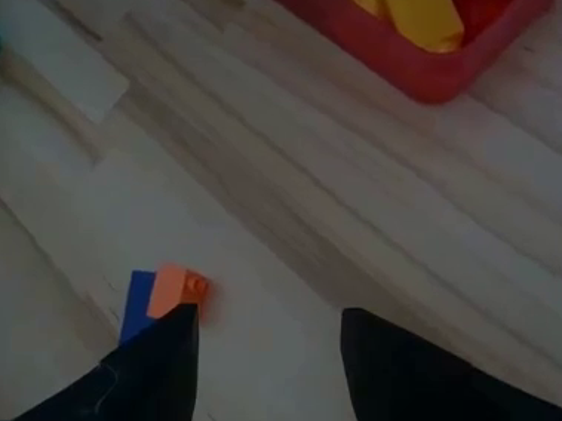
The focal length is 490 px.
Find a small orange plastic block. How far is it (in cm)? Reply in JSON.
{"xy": [181, 288], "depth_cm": 27.6}
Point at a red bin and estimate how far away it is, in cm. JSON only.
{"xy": [430, 76], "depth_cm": 25.1}
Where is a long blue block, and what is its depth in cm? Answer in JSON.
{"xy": [147, 276], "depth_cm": 30.3}
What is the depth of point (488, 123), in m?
0.272
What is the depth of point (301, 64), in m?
0.318
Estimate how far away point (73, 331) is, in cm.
32.9
